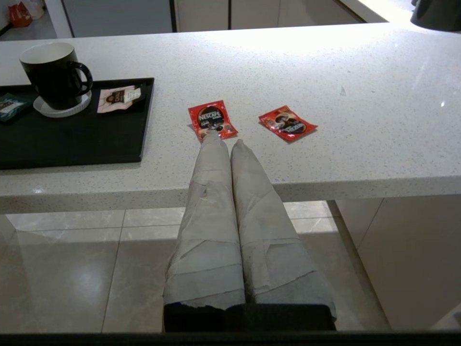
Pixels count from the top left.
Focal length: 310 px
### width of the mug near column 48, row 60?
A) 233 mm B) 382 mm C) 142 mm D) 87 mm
D

